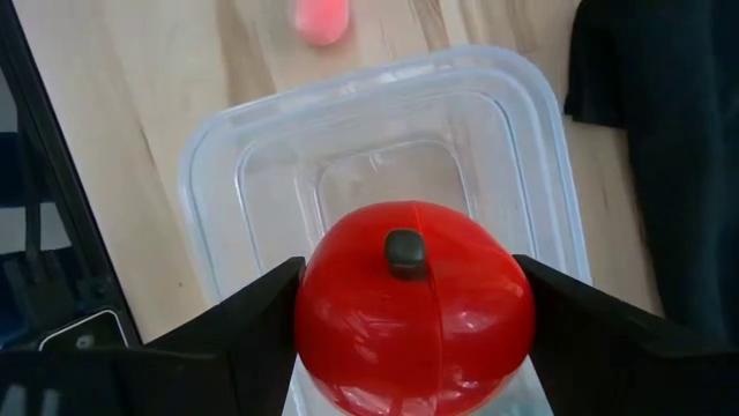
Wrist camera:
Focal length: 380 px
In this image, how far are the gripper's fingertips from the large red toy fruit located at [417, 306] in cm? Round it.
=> 3 centimeters.
